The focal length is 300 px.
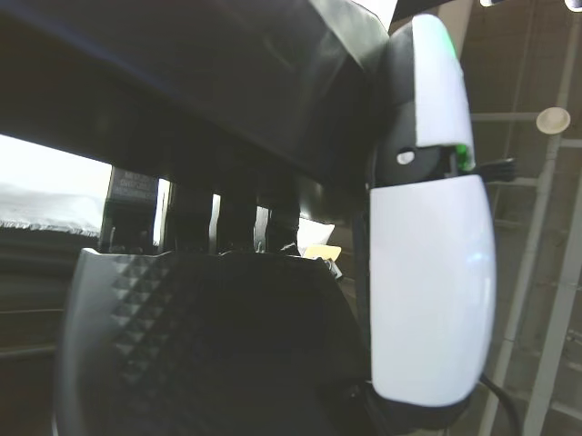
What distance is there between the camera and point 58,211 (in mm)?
330

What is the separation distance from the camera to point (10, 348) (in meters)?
0.41

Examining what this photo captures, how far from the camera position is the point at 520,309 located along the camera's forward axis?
5.973 feet

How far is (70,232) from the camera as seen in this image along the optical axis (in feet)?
1.13

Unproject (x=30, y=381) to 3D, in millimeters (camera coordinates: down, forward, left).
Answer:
(206, 423, 393)

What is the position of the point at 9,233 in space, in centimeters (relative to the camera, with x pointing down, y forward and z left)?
(-0.6, 30.3, 30.1)

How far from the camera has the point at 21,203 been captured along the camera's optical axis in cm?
30.2

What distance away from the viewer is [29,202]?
30.7 centimetres

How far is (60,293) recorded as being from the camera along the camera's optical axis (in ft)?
1.18

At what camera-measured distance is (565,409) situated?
5.844 ft

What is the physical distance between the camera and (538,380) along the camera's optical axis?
182.4cm

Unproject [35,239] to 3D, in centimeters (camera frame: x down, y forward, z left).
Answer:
(0.0, 32.0, 28.9)

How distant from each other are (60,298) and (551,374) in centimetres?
245.4
